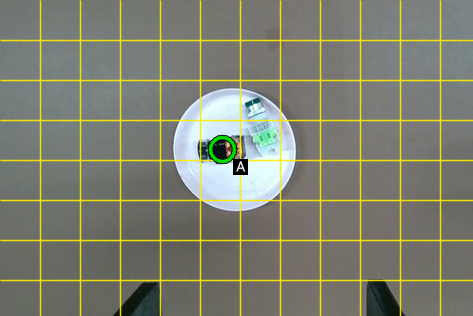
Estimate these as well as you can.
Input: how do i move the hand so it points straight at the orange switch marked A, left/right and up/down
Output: 0.088 m left; 0.042 m up
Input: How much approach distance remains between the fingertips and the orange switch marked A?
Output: 0.352 m
